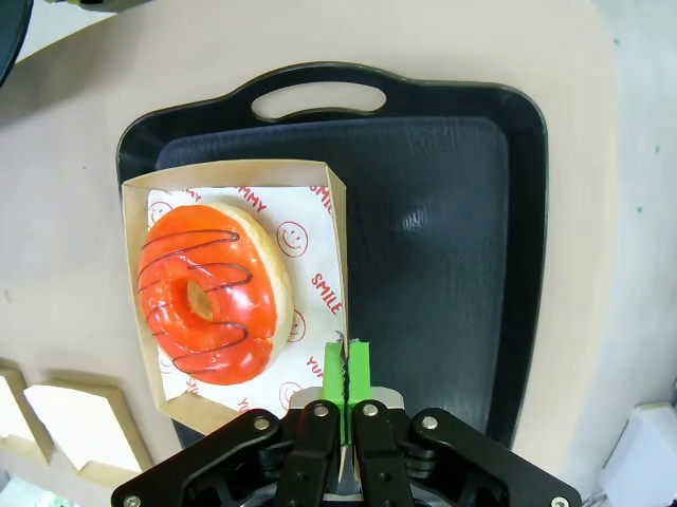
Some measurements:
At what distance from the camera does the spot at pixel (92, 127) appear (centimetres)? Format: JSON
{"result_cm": 25.3}
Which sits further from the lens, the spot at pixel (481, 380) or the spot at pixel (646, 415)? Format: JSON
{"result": "spot at pixel (646, 415)"}
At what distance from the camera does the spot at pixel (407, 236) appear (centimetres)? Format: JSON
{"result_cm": 25.8}
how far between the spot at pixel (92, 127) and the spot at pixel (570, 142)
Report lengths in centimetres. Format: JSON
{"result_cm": 37.0}
